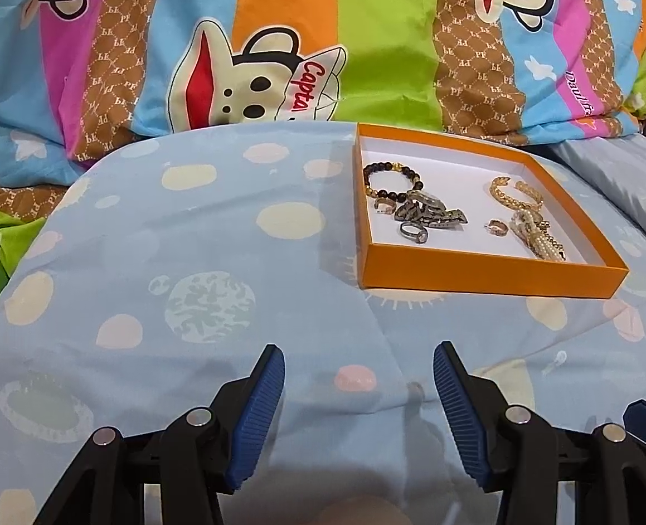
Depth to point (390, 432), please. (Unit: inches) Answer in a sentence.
The distance from the camera to point (390, 432) comes out to 5.3 inches.
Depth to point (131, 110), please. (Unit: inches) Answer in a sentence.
The distance from the camera to point (131, 110) comes out to 13.3 inches.
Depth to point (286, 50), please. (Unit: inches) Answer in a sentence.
The distance from the camera to point (286, 50) comes out to 13.9 inches.
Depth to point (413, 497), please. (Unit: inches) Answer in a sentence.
The distance from the camera to point (413, 497) comes out to 4.3 inches.
